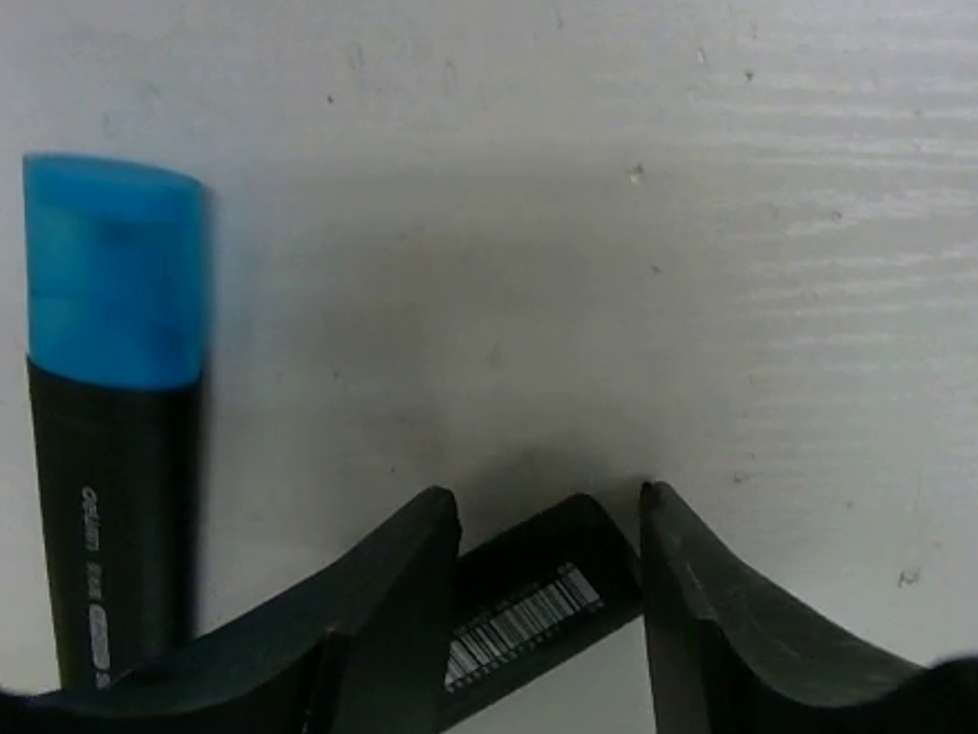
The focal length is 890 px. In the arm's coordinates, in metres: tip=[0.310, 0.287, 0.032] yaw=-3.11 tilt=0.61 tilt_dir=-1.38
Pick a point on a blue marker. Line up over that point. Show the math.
Blue marker: at (113, 386)
Going straight down, the gripper lands at: (548, 503)
Error right in the picture ≈ -0.064 m
Error up in the picture ≈ 0.025 m
Picture right, in the arm's axes = (cos(yaw), sin(yaw)) = (cos(-3.11), sin(-3.11)) = (-1.000, -0.032)
Picture up, in the arm's axes = (-sin(yaw), cos(yaw)) = (0.032, -1.000)
Move = error right × picture right + error up × picture up = -0.064 × (-1.000, -0.032) + 0.025 × (0.032, -1.000) = (0.065, -0.023) m
New position = tip + move = (0.310, 0.287) + (0.065, -0.023) = (0.375, 0.264) m
Distance to move = √(0.065² + (-0.023)²) = 0.069 m
Already lined up (within 0.02 m)? 0.069 ≥ 0.02, so no
